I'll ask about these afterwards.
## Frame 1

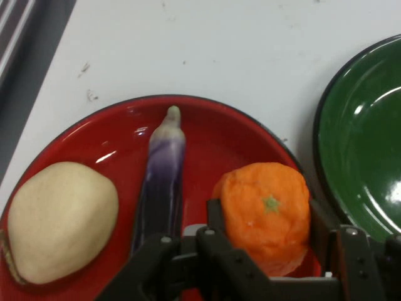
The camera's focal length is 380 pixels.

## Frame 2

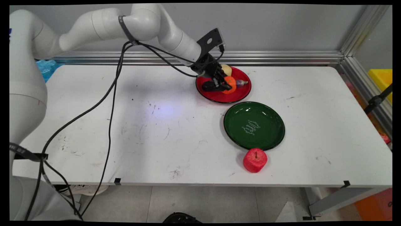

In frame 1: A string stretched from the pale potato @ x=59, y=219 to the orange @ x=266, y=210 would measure 15.4 cm.
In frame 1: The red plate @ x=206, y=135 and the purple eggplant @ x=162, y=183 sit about 6.2 cm from each other.
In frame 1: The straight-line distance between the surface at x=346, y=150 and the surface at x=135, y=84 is 20.3 cm.
